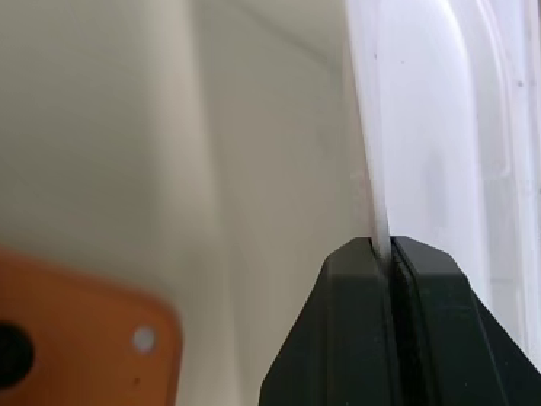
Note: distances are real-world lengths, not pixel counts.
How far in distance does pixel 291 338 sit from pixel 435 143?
0.093 metres

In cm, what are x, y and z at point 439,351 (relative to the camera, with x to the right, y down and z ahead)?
(1.9, 1.7, 6.4)

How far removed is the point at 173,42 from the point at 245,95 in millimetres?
31

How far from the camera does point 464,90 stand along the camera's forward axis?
0.158 meters

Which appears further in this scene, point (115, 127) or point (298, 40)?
point (298, 40)

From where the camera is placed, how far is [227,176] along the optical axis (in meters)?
0.196

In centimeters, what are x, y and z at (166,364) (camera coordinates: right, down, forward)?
(-2.6, 4.1, 14.9)

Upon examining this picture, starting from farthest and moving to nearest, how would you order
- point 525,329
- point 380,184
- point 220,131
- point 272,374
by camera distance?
point 220,131 → point 525,329 → point 380,184 → point 272,374

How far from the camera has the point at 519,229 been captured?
0.506 ft

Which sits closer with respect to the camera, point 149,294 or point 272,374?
point 272,374

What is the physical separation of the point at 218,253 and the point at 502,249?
0.086 metres

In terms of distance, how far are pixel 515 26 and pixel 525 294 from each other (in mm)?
77

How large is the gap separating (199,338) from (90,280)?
4.2 cm

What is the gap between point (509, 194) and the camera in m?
0.156

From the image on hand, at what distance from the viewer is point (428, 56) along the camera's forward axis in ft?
0.491

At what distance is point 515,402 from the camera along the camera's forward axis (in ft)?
0.196

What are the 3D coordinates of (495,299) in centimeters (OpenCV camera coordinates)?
(6.3, 2.7, 15.6)

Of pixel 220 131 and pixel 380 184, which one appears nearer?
pixel 380 184

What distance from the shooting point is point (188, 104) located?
19.4cm

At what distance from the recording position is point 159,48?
193 mm

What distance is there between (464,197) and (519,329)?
0.041m

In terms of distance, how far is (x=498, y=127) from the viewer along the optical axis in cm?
15.7

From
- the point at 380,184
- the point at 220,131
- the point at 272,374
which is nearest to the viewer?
the point at 272,374
